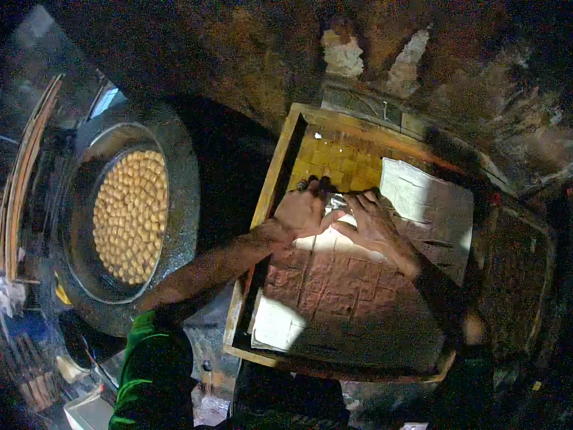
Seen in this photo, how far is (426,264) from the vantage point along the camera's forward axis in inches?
17.54

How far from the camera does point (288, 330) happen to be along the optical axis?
0.442m

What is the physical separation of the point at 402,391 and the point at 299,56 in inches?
48.10

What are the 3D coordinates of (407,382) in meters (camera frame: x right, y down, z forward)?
(0.329, 0.465, 0.408)

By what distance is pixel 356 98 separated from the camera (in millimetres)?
730

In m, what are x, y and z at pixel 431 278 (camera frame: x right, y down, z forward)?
(0.356, 0.156, 0.441)

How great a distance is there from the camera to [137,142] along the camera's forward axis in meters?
0.978

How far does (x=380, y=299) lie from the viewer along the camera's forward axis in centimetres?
43.8

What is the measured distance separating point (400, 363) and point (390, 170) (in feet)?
1.639

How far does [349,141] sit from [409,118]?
43.4 centimetres

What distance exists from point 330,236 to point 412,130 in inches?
23.49

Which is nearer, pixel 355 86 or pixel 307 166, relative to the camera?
pixel 307 166

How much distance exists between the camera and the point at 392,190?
469 millimetres

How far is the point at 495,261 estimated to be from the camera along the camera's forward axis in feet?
1.392

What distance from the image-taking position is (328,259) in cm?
45.3

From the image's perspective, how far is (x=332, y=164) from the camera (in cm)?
49.9

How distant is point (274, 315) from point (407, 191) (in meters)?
0.422

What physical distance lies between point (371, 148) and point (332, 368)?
1.815ft

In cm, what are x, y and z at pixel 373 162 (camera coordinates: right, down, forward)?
(21.0, -13.0, 49.8)
